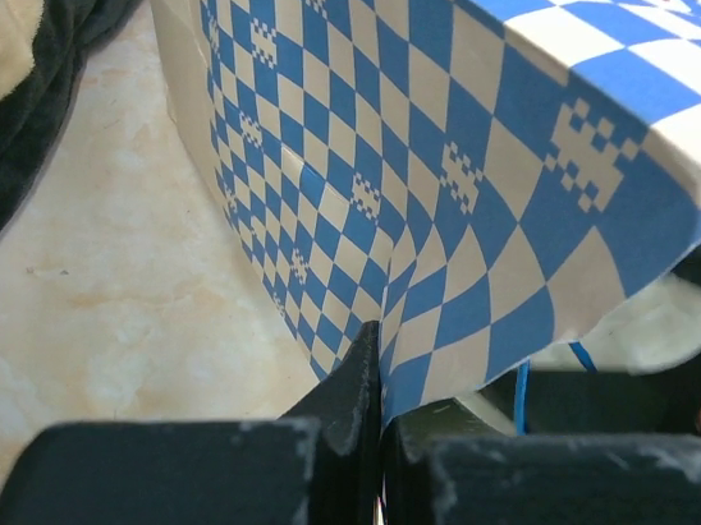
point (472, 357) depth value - 84mm.
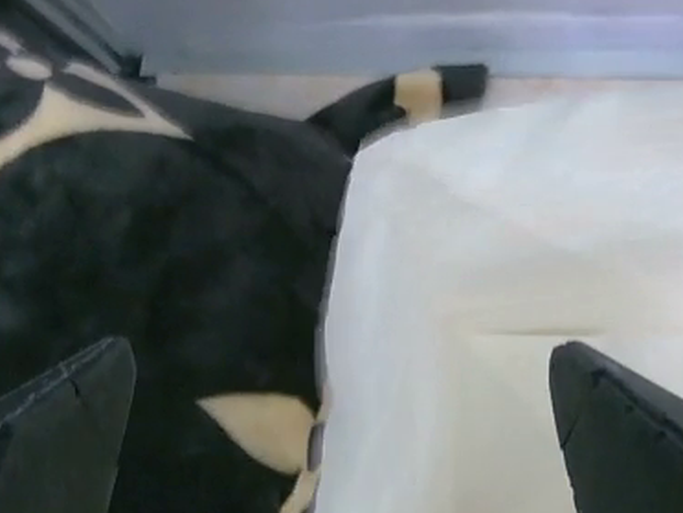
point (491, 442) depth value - 442mm.
